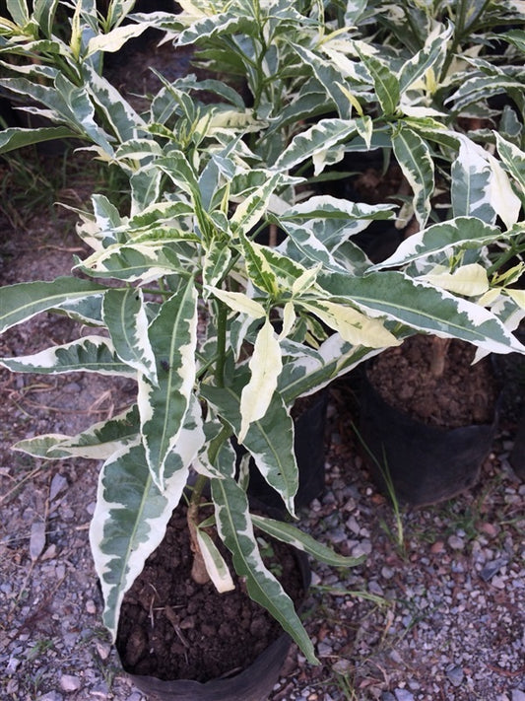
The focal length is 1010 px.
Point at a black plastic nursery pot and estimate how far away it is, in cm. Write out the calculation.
Location: (420, 452)
Opposite edges: (360, 428), (478, 474)
Size in pixels = √((478 − 360)² + (474 − 428)²) = 127 px
Actual size ≈ 13.5 cm
Distance from the camera = focal length × actual size ÷ size in pixels = 1010 × 13.5 ÷ 127 = 107.4 cm
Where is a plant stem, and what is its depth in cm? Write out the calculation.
Location: (192, 528)
Opposite edges: (197, 476), (198, 583)
Size in pixels = √((198 − 197)² + (583 − 476)²) = 107 px
Actual size ≈ 9.3 cm
Distance from the camera = focal length × actual size ÷ size in pixels = 1010 × 9.3 ÷ 107 = 87.8 cm
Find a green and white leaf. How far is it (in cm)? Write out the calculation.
Location: (135, 513)
Opposite edges: (103, 621), (194, 402)
Size in pixels = √((194 − 103)² + (621 − 402)²) = 237 px
Actual size ≈ 15.7 cm
Distance from the camera = focal length × actual size ÷ size in pixels = 1010 × 15.7 ÷ 237 = 66.9 cm
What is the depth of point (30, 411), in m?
1.195
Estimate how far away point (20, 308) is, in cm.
67.2
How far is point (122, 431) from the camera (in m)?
0.743
